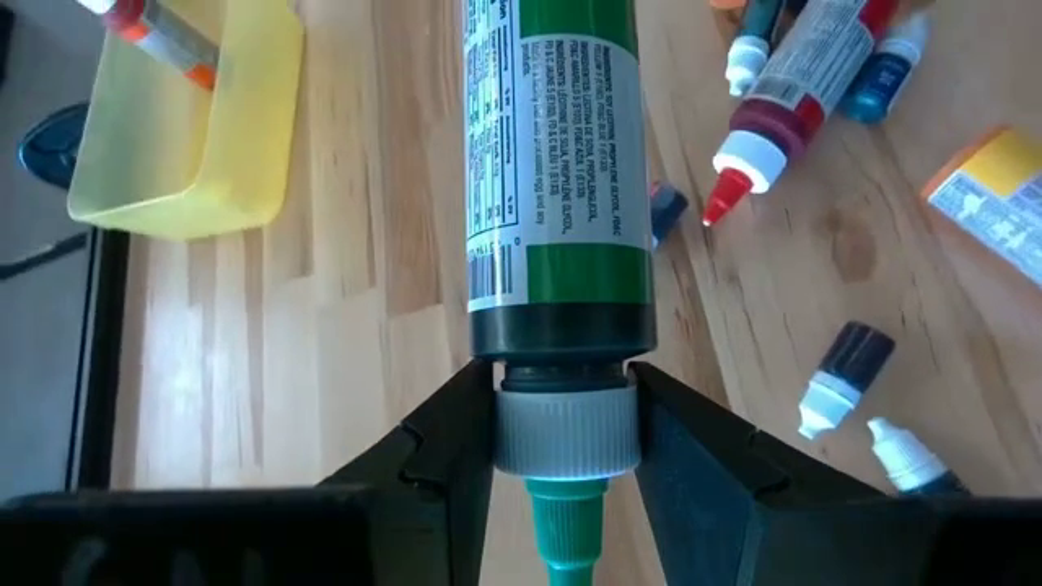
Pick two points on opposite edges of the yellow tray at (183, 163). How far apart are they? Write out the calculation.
Actual size ≈ 14.3 cm
Edges: (92, 102), (292, 127)
Size in the image = sqrt((292 - 92)^2 + (127 - 102)^2) = 202 px
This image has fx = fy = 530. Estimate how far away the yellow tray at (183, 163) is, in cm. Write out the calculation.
Distance from the camera = focal length * actual size / size in the image = 530 * 14.3 / 202 = 37.5 cm
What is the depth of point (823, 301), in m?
0.226
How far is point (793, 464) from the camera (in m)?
0.065
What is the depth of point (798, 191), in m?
0.241
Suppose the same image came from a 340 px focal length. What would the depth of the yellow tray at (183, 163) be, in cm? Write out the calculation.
Distance from the camera = focal length * actual size / size in the image = 340 * 14.3 / 202 = 24.1 cm
